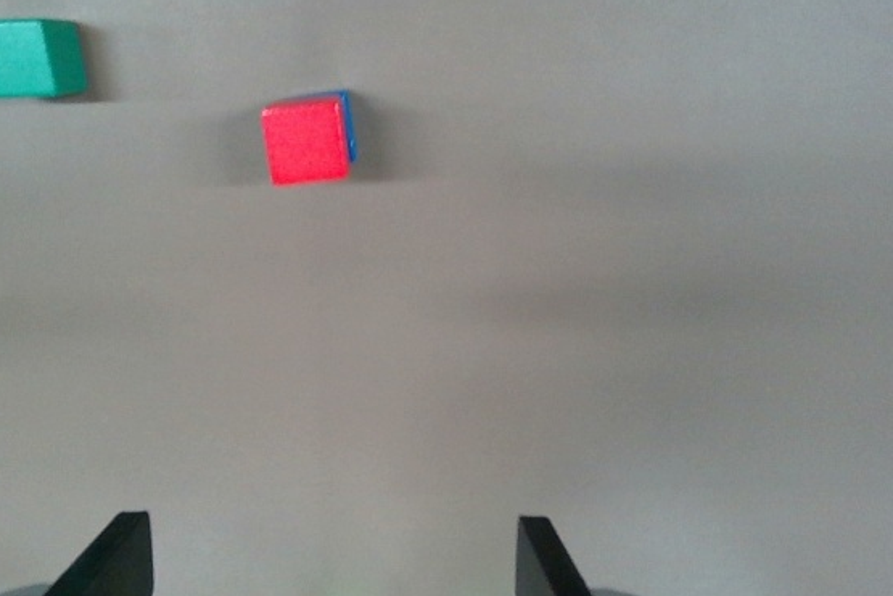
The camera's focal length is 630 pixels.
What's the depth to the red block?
15.7 inches

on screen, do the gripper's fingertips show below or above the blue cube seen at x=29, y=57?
Below

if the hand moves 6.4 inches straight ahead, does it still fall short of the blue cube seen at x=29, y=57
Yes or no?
Yes

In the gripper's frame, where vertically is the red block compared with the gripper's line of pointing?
Up: 5.7 inches

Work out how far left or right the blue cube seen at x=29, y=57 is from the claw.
Left: 8.8 inches

